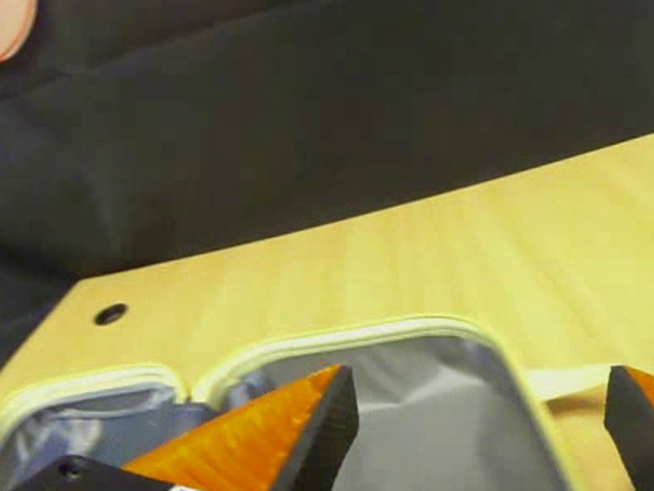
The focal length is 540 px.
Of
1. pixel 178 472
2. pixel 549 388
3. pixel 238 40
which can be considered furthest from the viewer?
pixel 238 40

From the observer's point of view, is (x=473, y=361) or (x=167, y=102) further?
(x=167, y=102)

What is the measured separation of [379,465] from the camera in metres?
0.317

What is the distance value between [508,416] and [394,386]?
0.290 feet

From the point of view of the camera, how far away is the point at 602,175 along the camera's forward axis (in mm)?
562

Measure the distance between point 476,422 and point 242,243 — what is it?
496 mm

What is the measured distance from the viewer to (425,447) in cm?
31.5

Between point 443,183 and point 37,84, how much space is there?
0.585 meters

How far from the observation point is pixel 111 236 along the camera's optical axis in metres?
0.756

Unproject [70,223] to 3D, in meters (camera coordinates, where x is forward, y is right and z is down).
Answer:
(0.745, -0.399, -0.019)

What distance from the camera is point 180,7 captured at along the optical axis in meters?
0.552

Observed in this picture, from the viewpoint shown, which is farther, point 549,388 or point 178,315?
point 178,315

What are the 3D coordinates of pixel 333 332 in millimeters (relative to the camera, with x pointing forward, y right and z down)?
(368, 2, 69)

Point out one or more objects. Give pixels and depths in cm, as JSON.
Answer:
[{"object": "table", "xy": [579, 238], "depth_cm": 47.2}]

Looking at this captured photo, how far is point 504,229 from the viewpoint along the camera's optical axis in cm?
54.3

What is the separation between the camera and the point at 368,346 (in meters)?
0.362

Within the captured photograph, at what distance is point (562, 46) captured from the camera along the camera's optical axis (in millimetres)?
560

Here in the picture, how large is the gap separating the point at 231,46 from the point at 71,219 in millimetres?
391
